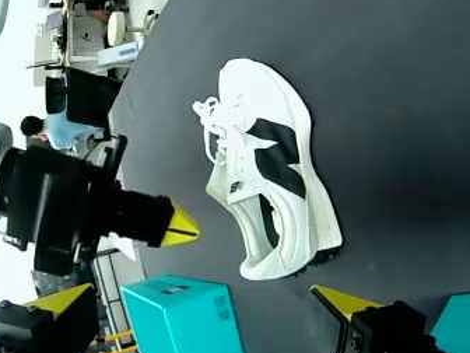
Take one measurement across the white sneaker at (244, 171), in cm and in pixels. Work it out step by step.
True span ≈ 12.8 cm
Opposite edges: (208, 181), (309, 154)
Apparent span = √((309 - 208)² + (181 - 154)²) = 105 px
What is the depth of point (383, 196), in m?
0.269
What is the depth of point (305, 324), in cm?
38.2
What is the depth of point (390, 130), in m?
0.253
